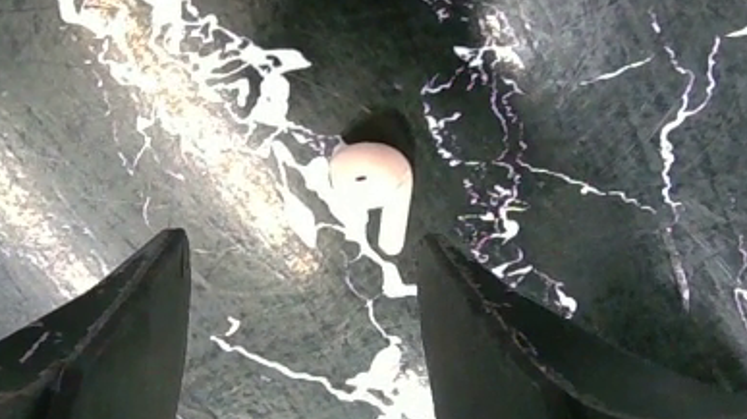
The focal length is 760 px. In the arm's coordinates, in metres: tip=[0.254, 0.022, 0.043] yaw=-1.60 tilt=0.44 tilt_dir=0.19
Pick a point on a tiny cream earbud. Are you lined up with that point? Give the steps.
Tiny cream earbud: at (369, 172)
Going straight down, the gripper lands at: (315, 167)
Error right in the picture ≈ 0.014 m
Error up in the picture ≈ 0.004 m
Picture right, in the arm's axes = (cos(yaw), sin(yaw)) = (cos(-1.60), sin(-1.60)) = (-0.029, -1.000)
Picture up, in the arm's axes = (-sin(yaw), cos(yaw)) = (1.000, -0.029)
Move = error right × picture right + error up × picture up = 0.014 × (-0.029, -1.000) + 0.004 × (1.000, -0.029) = (0.004, -0.014) m
Target = tip + move = (0.254, 0.022) + (0.004, -0.014) = (0.258, 0.008) m
Distance to move = √(0.004² + (-0.014)²) = 0.015 m
Lined up (within 0.02 m)? 0.015 < 0.02, so yes
